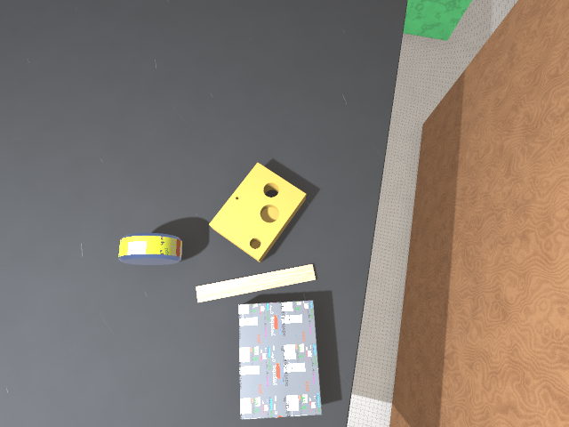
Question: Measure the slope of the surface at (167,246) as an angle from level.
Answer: about 52 deg

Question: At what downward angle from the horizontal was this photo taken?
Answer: about 74 deg

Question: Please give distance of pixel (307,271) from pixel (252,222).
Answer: about 5 inches

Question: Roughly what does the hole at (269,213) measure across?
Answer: about 1 inch

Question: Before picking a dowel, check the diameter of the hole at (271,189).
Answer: about 1 inch

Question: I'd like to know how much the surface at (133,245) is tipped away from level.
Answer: about 10 deg

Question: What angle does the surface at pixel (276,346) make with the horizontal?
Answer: about 0 deg

